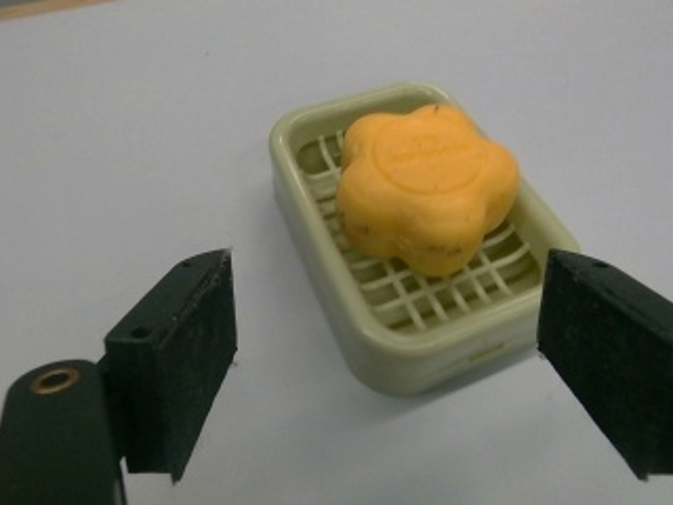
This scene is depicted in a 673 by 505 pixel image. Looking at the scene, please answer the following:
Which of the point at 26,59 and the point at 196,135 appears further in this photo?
the point at 26,59

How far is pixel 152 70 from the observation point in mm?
272

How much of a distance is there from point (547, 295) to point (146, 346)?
77 mm

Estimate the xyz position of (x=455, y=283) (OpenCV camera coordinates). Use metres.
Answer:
(0.043, 0.011, 0.165)

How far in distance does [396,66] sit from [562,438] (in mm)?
214

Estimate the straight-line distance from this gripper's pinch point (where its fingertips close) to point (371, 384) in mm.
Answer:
58

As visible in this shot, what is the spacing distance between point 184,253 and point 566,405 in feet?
0.520

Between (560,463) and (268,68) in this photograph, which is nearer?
(560,463)

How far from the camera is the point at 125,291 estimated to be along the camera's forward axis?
18.5 cm

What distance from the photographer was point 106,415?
2.30 inches

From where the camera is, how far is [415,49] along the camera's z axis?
28.0cm

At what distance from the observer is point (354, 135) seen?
6.49 inches

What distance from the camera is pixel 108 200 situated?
213mm

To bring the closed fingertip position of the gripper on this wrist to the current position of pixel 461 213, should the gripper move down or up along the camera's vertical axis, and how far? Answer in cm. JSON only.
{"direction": "up", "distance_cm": 2.0}

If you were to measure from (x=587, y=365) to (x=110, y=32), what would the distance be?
0.332 m

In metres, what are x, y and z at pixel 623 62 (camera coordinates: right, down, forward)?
(0.171, -0.114, 0.269)

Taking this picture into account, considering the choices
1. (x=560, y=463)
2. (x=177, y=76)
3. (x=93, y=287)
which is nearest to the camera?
(x=560, y=463)

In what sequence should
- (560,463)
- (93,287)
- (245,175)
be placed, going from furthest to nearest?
1. (245,175)
2. (93,287)
3. (560,463)

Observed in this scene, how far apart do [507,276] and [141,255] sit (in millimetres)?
149

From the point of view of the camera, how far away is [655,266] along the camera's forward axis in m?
0.187

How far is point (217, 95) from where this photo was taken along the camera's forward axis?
0.257 meters

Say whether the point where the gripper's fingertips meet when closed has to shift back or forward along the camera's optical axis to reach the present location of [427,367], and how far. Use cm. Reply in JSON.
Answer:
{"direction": "forward", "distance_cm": 3.1}

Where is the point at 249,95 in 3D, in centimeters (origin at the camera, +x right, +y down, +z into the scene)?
(-4.9, -8.8, 25.7)

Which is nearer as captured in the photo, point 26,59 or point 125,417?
point 125,417

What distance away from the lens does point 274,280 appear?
0.187 m

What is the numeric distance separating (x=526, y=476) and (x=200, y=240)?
0.152 m

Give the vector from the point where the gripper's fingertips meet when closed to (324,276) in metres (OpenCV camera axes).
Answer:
(-0.014, 0.001, 0.042)
